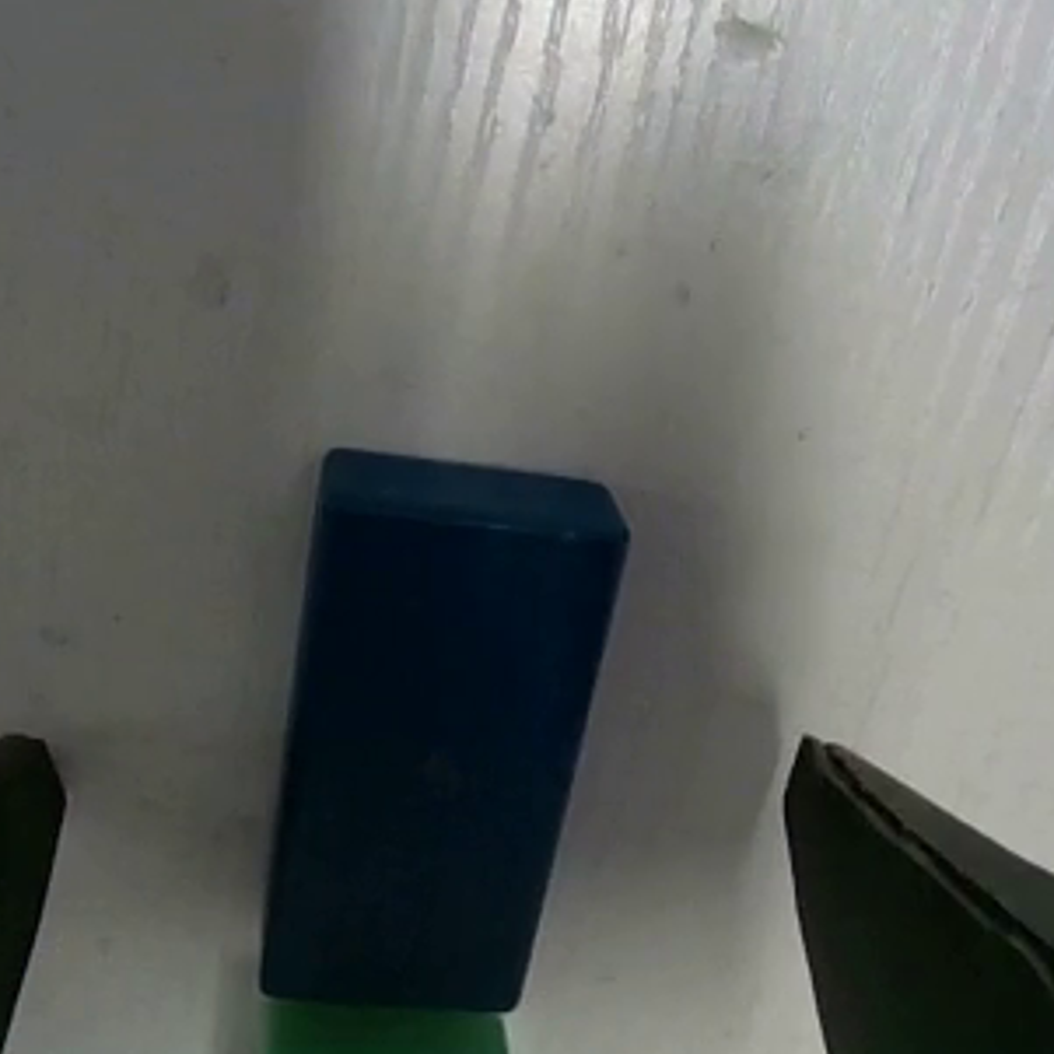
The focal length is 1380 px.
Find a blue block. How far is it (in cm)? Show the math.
Position in the image: (456, 579)
Edges: (292, 721), (577, 757)
Size in the image = sqrt((577 - 292)^2 + (757 - 721)^2) = 287 px
Actual size ≈ 2.9 cm
Distance = focal length * actual size / size in the image = 1380 * 2.9 / 287 = 13.9 cm
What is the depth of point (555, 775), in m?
0.142
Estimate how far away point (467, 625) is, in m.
0.133
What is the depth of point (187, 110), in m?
0.123
